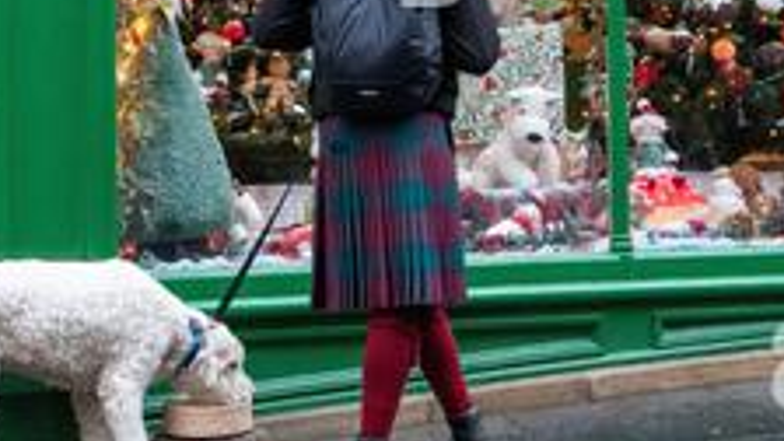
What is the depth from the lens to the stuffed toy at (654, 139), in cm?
803.9
